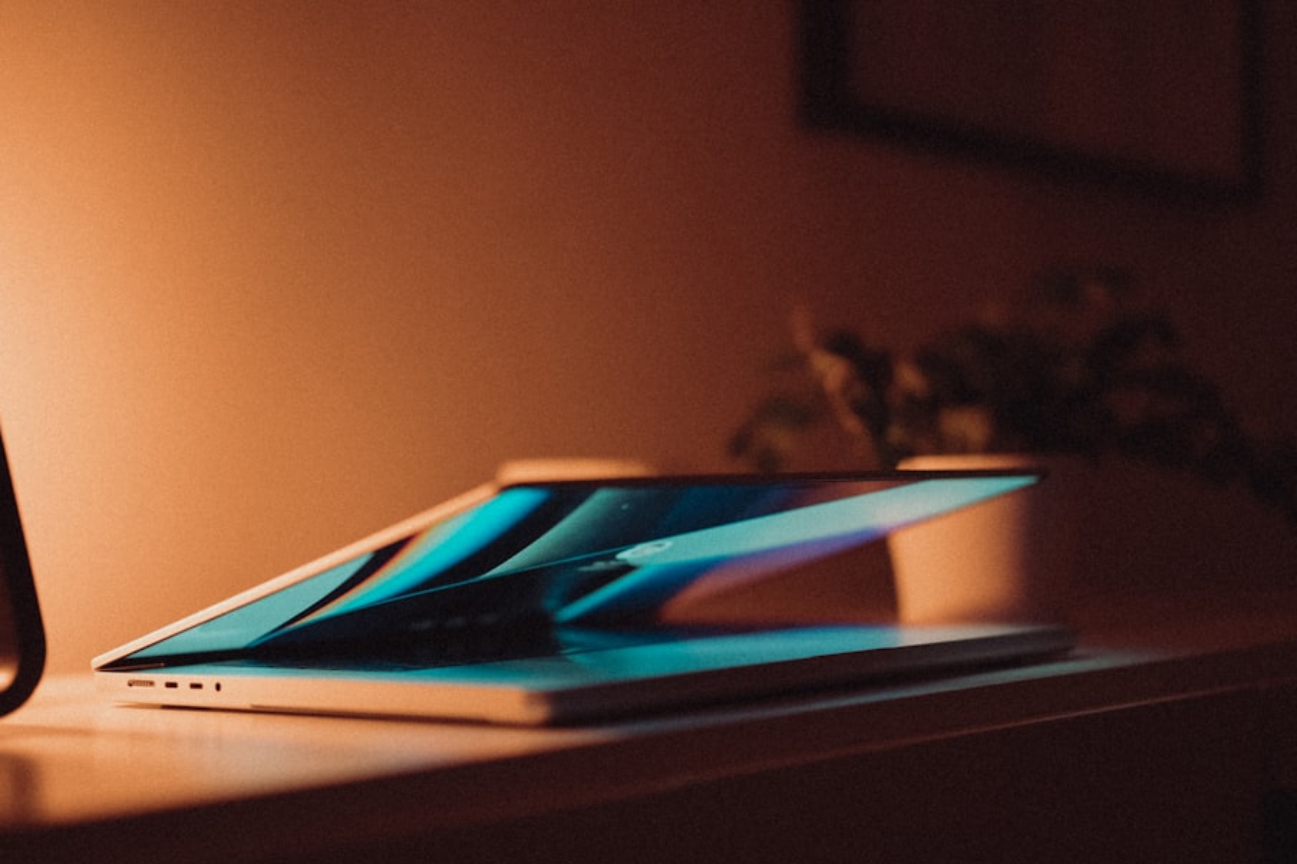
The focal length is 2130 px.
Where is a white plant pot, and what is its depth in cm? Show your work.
Location: (993, 548)
Opposite edges: (898, 600), (1083, 498)
Size in the image = √((1083 - 898)² + (600 - 498)²) = 211 px
True size ≈ 10.3 cm
Depth = focal length × true size / size in the image = 2130 × 10.3 / 211 = 104.0 cm
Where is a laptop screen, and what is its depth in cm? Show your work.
Location: (568, 559)
Opposite edges: (102, 666), (1027, 472)
Size in the image = √((1027 - 102)² + (666 - 472)²) = 945 px
True size ≈ 36.0 cm
Depth = focal length × true size / size in the image = 2130 × 36.0 / 945 = 81.1 cm
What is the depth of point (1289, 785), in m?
0.93
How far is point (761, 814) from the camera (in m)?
0.71
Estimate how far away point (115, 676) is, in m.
0.77
